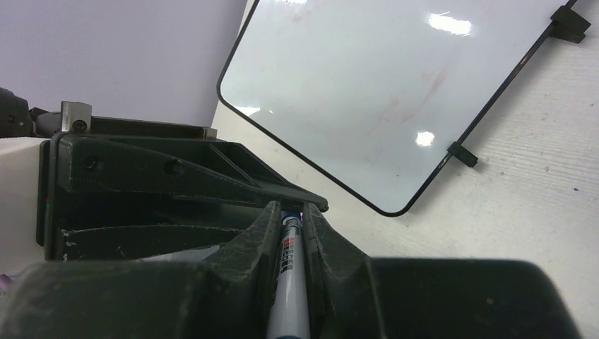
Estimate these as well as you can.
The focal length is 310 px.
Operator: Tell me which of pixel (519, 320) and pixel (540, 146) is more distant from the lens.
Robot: pixel (540, 146)
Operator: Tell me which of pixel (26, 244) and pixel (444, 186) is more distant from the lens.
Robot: pixel (444, 186)
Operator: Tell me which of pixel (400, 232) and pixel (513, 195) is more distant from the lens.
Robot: pixel (400, 232)
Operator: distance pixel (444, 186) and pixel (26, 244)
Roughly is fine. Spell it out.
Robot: thirty-eight centimetres
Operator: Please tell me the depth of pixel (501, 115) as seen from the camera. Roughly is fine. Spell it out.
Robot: thirty-three centimetres
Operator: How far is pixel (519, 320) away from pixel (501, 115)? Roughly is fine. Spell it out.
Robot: thirty-seven centimetres
